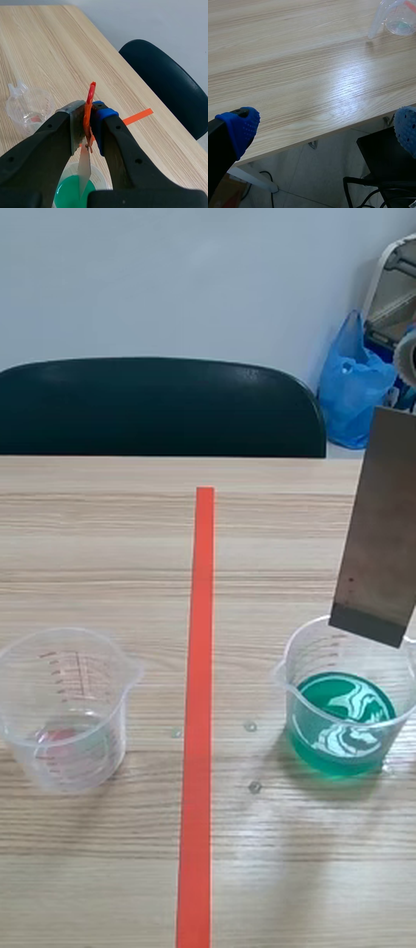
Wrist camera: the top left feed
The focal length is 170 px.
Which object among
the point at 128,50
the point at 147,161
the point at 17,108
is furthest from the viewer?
the point at 128,50

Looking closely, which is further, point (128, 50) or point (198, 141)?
point (198, 141)

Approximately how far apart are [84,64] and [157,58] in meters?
0.268

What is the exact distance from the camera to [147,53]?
2.090ft

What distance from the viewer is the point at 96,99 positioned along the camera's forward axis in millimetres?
517

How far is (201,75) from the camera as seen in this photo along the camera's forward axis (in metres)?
1.107

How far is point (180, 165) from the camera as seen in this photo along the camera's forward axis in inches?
17.81

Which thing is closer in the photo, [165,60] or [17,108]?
[17,108]

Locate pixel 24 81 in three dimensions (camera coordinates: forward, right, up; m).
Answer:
(0.491, -0.231, 0.066)

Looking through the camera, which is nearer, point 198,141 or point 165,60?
point 165,60

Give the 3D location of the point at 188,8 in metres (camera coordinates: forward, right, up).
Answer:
(0.797, 0.405, 0.458)

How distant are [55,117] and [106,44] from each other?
66.2 centimetres

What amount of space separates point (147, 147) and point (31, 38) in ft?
1.766

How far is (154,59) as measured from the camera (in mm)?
625

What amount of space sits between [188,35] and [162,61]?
1.414ft

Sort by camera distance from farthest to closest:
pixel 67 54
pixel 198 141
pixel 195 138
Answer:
pixel 198 141, pixel 67 54, pixel 195 138

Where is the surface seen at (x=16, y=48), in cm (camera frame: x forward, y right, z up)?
(56.0, -29.1, 18.6)

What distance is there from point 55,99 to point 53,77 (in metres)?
0.086

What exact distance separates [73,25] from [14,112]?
503 millimetres

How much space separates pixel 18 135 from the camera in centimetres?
39.5

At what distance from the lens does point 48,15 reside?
2.363 feet

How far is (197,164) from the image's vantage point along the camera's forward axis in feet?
1.533

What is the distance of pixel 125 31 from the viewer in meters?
0.906
